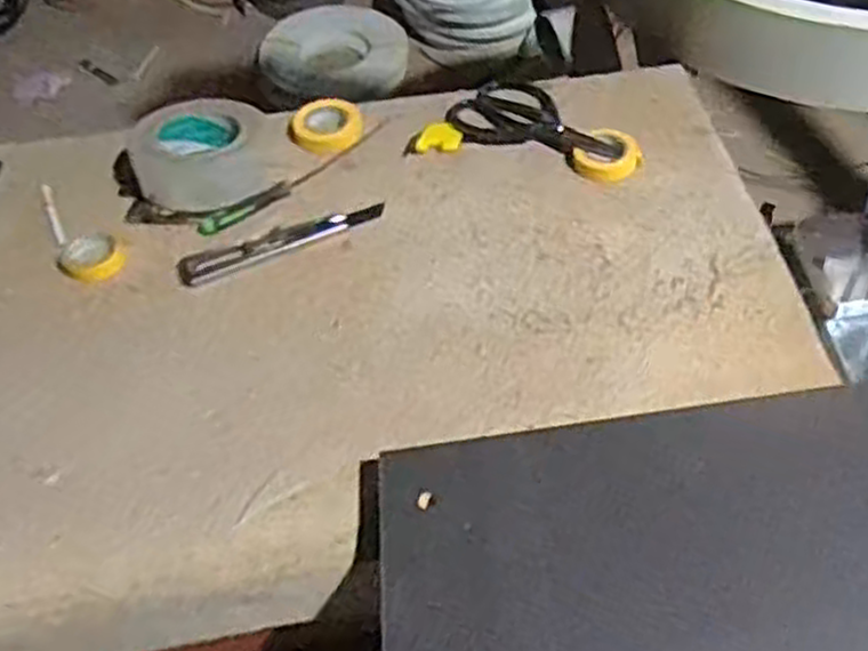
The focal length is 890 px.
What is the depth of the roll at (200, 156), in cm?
84.5
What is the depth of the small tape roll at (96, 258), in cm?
78.2
